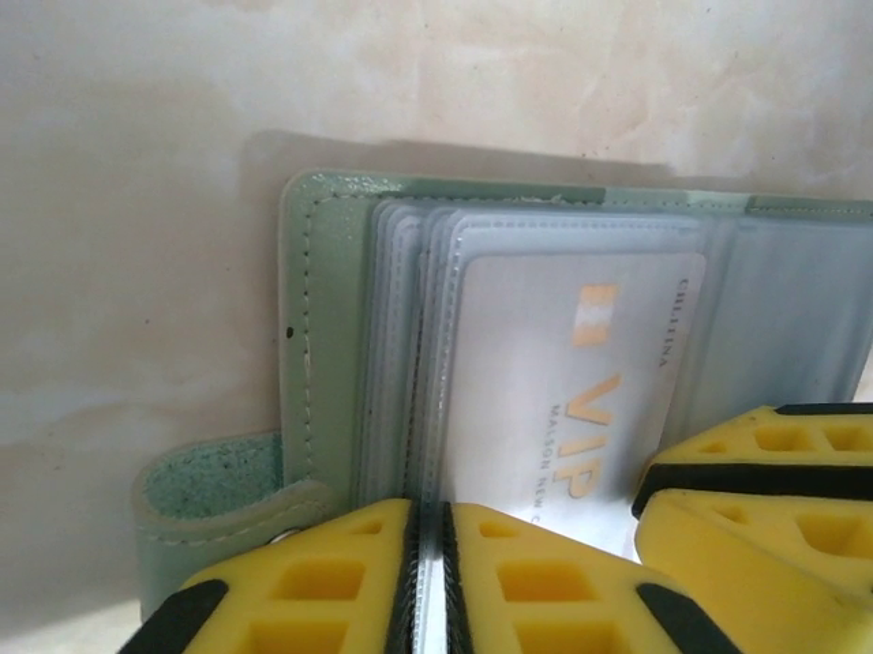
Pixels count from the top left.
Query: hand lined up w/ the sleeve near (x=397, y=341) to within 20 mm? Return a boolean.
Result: false
